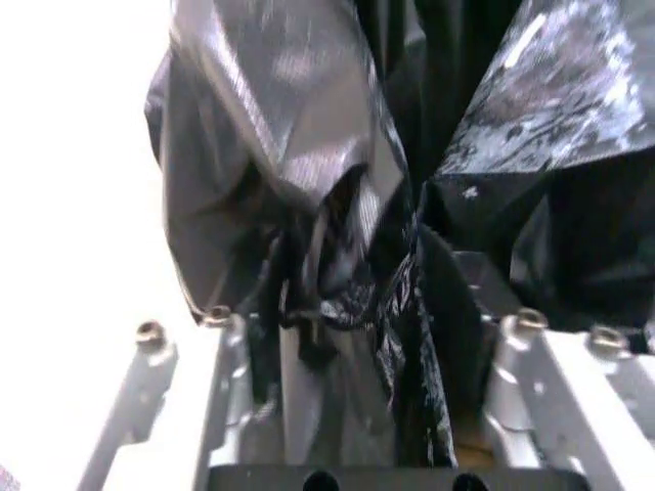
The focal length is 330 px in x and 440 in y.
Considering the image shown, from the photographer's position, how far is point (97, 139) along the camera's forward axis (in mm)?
232

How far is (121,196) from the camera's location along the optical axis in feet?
0.832

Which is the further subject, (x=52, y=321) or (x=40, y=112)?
(x=52, y=321)

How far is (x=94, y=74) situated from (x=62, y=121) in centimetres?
4.0

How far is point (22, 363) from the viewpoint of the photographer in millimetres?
352

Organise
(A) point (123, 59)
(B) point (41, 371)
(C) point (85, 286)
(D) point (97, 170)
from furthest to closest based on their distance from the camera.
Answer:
(B) point (41, 371) → (C) point (85, 286) → (D) point (97, 170) → (A) point (123, 59)

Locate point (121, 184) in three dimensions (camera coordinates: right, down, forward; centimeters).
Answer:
(-15.5, -3.6, 24.8)

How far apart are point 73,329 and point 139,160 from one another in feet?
0.597

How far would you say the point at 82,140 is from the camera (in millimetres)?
232

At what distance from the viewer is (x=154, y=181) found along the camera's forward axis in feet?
0.807

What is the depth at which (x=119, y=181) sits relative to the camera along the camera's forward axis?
248 mm

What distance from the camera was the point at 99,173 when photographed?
244 mm

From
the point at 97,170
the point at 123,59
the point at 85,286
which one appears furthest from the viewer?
the point at 85,286

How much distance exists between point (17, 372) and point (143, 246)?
229 mm

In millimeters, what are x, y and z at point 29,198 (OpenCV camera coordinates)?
(-232, -28, 256)

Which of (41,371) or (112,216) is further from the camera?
(41,371)

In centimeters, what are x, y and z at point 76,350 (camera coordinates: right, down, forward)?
(-25.9, 8.0, 34.0)

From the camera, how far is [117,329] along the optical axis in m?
0.325

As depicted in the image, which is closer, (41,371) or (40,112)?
(40,112)

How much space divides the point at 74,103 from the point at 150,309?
0.146m

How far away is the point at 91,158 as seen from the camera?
238mm

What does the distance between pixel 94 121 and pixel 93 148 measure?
0.017 meters
